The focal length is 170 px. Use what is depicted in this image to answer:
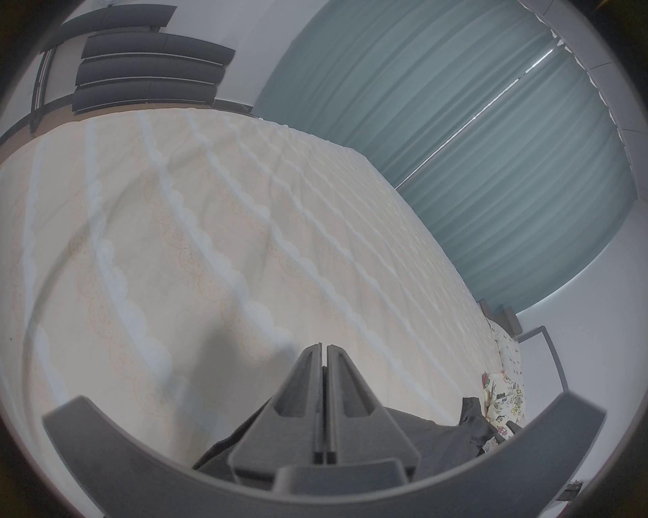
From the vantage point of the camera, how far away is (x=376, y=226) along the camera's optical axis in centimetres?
40.2

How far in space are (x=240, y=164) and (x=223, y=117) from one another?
15.2cm

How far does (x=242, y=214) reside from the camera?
180 millimetres

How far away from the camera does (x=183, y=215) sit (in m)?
0.134

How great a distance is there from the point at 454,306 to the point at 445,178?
104.8cm

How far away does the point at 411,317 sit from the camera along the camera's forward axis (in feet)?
0.918

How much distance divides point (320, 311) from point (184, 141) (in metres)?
0.285

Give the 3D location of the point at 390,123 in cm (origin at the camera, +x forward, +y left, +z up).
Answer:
(109.2, -52.1, 104.4)

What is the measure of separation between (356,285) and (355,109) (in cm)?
158.4

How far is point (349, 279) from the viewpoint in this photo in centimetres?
23.0

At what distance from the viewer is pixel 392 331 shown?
22.7 centimetres

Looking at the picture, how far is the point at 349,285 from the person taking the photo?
0.222 metres

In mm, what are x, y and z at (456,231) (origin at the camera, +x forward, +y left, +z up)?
(1182, -1063, 219)

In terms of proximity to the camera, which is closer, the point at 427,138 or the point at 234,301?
the point at 234,301

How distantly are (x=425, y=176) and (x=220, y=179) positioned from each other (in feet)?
4.641

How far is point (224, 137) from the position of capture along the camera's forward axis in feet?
0.764

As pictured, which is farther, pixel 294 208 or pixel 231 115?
pixel 231 115

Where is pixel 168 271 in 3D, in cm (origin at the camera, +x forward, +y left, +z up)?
(10.4, 11.5, -1.0)

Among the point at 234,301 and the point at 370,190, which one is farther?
the point at 370,190

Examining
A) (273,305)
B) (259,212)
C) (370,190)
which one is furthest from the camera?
(370,190)

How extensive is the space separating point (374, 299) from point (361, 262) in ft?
0.204

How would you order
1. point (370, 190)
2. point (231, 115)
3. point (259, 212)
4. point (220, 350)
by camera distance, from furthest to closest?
1. point (370, 190)
2. point (231, 115)
3. point (259, 212)
4. point (220, 350)

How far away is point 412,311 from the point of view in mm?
294
